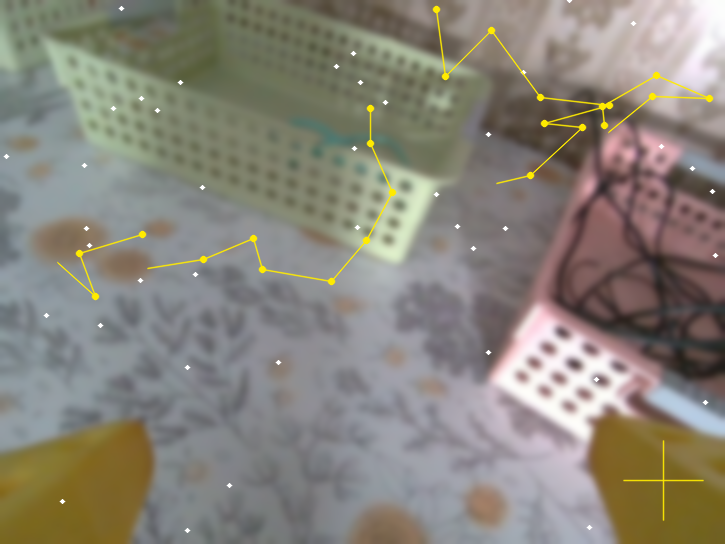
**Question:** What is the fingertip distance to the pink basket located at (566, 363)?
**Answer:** 16.8 centimeters

